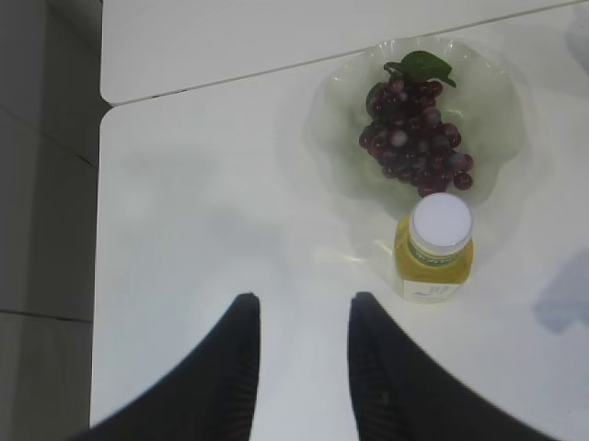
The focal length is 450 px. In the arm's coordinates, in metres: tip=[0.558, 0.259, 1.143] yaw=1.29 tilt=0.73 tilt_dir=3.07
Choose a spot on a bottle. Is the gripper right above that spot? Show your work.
Bottle: at (437, 249)
Spot straight below the gripper: (365, 358)
Offset right in the image ≈ 0.060 m
Offset up in the image ≈ 0.064 m
Image right, in the arm's axes = (cos(yaw), sin(yaw)) = (cos(1.29), sin(1.29)) = (0.277, 0.961)
Image up, in the arm's axes = (-sin(yaw), cos(yaw)) = (-0.961, 0.277)
Move = offset right × image right + offset up × image up = 0.060 × (0.277, 0.961) + 0.064 × (-0.961, 0.277) = (-0.045, 0.075) m
New position = tip + move = (0.558, 0.259) + (-0.045, 0.075) = (0.513, 0.334) m
Distance to move = √((-0.045)² + 0.075²) = 0.087 m
Lined up (within 0.02 m)? 0.087 ≥ 0.02, so no
